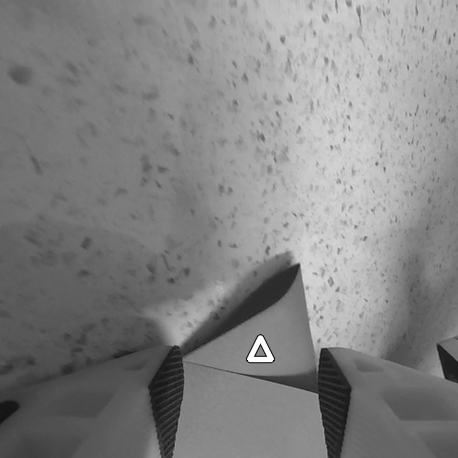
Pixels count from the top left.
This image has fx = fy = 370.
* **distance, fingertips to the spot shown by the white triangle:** 24 mm
